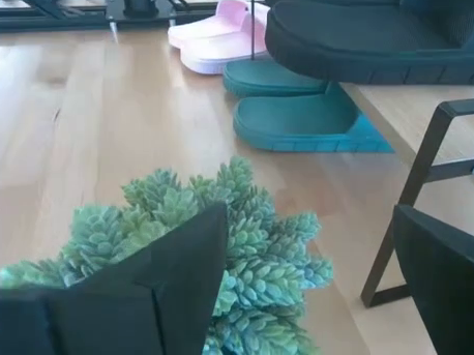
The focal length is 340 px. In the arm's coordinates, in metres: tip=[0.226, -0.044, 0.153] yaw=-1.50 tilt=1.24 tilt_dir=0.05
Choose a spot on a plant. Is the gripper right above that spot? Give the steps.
Plant: at (273, 270)
Where the gripper would land: (300, 304)
Error right in the image: about -0.012 m
Error up in the image: about 0.012 m
Image right, in the arm's axes = (cos(yaw), sin(yaw)) = (cos(-1.50), sin(-1.50)) = (0.071, -0.997)
Image up, in the arm's axes = (-sin(yaw), cos(yaw)) = (0.997, 0.071)
Move = error right * image right + error up * image up = -0.012 * (0.071, -0.997) + 0.012 * (0.997, 0.071) = (0.011, 0.013) m
Target = tip + move = (0.226, -0.044) + (0.011, 0.013) = (0.237, -0.031) m
Length of the move = sqrt(0.011^2 + 0.013^2) = 0.017 m
Lined up (within 0.02 m)? 0.017 < 0.02, so yes
